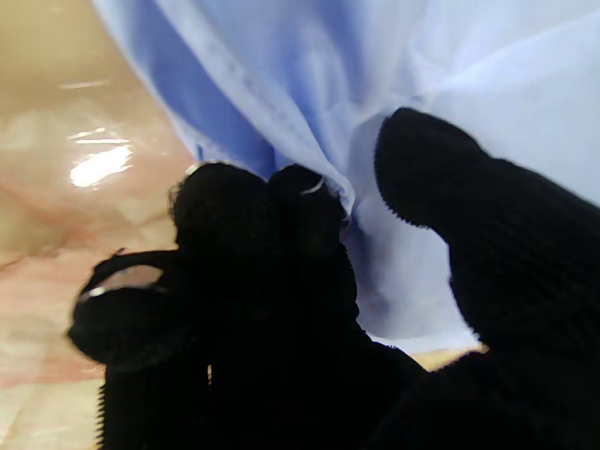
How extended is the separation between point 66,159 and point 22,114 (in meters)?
0.015

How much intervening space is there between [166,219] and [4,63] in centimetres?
5.9

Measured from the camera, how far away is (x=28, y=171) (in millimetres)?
104

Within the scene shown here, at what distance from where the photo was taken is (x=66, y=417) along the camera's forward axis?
28.2cm

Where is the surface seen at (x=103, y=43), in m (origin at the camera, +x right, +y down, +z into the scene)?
(-0.045, -0.042, 0.080)

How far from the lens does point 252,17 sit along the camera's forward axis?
3.13 inches

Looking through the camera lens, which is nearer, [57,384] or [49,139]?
[49,139]

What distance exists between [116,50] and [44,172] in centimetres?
4.7

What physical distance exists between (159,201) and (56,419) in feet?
0.892

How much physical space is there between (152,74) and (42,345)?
0.558 ft

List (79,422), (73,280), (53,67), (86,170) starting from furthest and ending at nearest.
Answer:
(79,422)
(73,280)
(86,170)
(53,67)

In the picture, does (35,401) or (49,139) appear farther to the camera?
(35,401)

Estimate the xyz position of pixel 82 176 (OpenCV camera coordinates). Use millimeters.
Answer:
(-66, -15, 107)

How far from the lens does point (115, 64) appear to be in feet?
0.276

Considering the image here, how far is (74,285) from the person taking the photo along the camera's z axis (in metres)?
0.148

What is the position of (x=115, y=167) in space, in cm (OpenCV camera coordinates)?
(-5.5, -1.7, 10.6)

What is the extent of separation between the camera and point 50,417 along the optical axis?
0.907 feet

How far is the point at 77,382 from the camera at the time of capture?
0.229m

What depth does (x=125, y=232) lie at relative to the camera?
127mm

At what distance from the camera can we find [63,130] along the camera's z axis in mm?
95

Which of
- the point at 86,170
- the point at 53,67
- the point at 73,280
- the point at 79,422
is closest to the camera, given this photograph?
the point at 53,67

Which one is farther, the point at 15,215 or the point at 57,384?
the point at 57,384

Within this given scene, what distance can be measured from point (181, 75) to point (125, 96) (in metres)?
0.015
